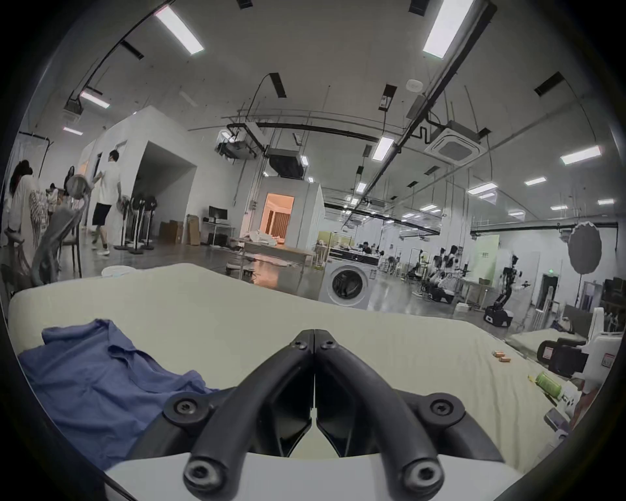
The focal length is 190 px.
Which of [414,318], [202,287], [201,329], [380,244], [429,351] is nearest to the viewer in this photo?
[201,329]

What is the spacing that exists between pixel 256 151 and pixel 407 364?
7393 mm

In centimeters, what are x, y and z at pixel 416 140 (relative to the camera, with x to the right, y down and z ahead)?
(363.6, -389.7, 512.6)

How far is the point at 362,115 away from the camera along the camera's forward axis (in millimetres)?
4826

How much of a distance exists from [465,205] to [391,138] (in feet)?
16.03

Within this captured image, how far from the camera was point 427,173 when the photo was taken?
704.1 centimetres

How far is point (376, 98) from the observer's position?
3948 mm

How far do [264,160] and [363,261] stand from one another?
21.006 feet

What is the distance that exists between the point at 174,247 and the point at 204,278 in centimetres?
422.1

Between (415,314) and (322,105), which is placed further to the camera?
(322,105)

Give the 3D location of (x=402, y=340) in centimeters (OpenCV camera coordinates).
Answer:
(35.9, 36.4, 63.8)

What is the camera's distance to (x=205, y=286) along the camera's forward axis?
766 mm

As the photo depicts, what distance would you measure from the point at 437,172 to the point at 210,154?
29.776 ft

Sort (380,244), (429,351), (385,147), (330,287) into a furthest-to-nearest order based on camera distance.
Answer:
(380,244) → (385,147) → (330,287) → (429,351)

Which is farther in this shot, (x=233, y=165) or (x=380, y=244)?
(x=380, y=244)

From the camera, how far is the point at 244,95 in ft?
14.83

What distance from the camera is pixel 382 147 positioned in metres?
3.79

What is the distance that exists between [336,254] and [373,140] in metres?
3.65

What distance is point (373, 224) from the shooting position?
8.00 metres

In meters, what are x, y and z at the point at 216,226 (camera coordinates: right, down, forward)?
(-3.142, -0.787, 5.399)

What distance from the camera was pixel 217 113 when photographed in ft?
17.71

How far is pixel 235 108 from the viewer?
5.23m
